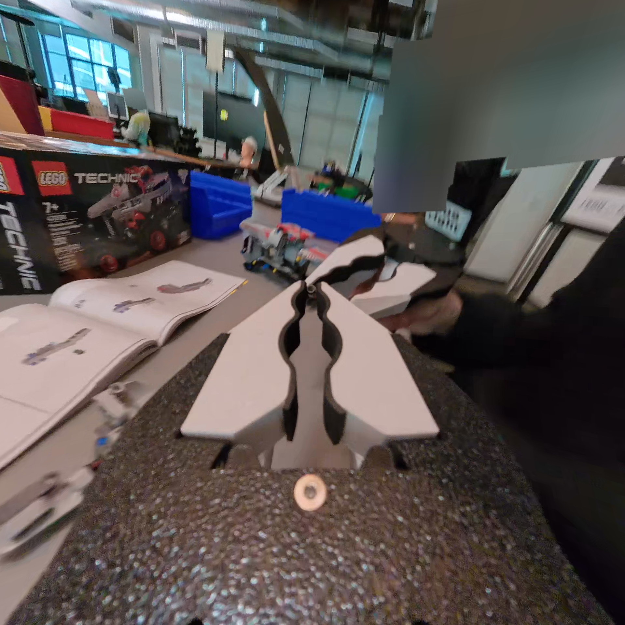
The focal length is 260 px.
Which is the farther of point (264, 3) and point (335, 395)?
point (264, 3)

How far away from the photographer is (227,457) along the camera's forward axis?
61 millimetres

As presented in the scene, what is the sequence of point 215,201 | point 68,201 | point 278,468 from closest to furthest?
point 278,468, point 68,201, point 215,201

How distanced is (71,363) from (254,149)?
4.624 meters

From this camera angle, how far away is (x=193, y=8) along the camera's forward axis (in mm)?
4273

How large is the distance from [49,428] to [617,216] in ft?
3.072

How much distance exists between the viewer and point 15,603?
108 millimetres

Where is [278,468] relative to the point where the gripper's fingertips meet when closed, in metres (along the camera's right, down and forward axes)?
(-0.023, 0.120, 0.026)

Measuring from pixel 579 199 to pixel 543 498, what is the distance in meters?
0.744

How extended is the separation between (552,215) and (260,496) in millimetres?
905

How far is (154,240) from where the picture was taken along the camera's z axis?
0.416m

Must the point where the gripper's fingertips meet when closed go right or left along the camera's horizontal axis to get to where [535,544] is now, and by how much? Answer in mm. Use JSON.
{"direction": "right", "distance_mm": 40}

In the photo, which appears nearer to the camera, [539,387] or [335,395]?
[335,395]

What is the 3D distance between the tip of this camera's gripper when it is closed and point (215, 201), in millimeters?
661

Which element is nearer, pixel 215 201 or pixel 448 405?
pixel 448 405

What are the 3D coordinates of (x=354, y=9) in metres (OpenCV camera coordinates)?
(0.606, -4.390, 3.796)

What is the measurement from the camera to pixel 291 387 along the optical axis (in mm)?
76

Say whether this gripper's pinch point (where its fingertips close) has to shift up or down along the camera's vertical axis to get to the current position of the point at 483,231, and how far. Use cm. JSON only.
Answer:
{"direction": "up", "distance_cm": 110.1}

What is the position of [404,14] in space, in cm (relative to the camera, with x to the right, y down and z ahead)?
(124.2, -403.4, 355.3)

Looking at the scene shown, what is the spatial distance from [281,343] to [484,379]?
0.293 meters

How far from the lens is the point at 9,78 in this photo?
38.1 cm

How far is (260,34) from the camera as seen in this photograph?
443.8 cm

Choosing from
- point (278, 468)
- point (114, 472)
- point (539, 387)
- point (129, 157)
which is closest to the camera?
point (114, 472)

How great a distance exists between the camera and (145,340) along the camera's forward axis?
0.234 m

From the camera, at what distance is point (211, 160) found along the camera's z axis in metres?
3.002

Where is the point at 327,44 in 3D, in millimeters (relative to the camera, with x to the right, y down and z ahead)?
(261, -4522, 4429)

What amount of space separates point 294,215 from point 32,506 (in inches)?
28.26
